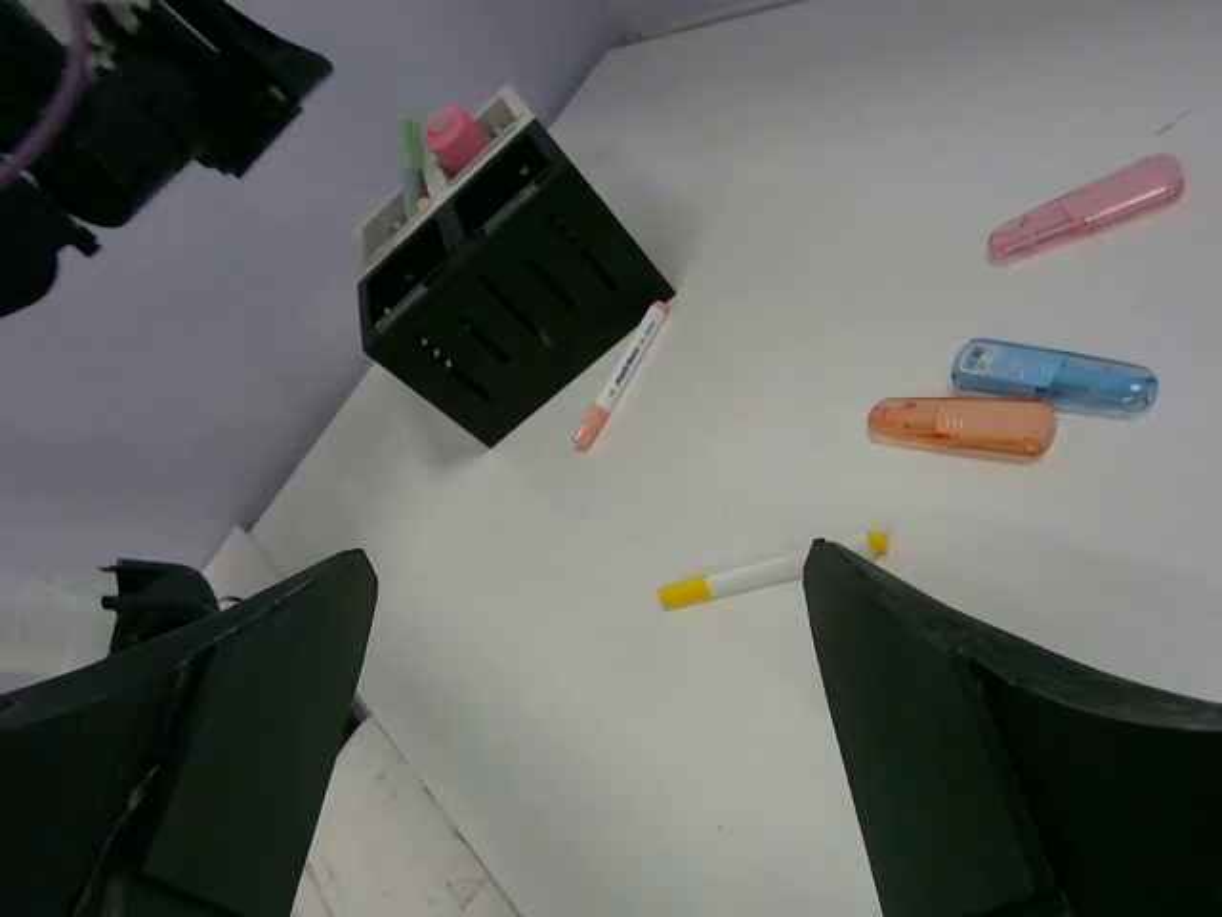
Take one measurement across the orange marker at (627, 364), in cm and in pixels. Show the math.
Actual size ~ 12.3 cm
Edge pixels: (579, 447), (664, 302)
Size in the image = sqrt((664 - 579)**2 + (447 - 302)**2) = 168 px
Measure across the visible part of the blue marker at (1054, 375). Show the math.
Actual size ~ 2.4 cm
Edge pixels: (1050, 400), (1059, 349)
Size in the image = sqrt((1059 - 1050)**2 + (400 - 349)**2) = 52 px
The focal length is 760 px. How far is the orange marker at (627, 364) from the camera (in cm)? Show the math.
Distance from the camera = focal length * actual size / size in the image = 760 * 12.3 / 168 = 55.6 cm
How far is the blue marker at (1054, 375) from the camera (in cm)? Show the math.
Distance from the camera = focal length * actual size / size in the image = 760 * 2.4 / 52 = 35.1 cm
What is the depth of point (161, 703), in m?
0.080
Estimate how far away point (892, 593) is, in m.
0.111
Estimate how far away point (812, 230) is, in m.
0.503
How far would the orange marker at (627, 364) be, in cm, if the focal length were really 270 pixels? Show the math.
Distance from the camera = focal length * actual size / size in the image = 270 * 12.3 / 168 = 19.8 cm
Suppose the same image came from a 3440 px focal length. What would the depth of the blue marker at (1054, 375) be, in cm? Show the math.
Distance from the camera = focal length * actual size / size in the image = 3440 * 2.4 / 52 = 158.8 cm
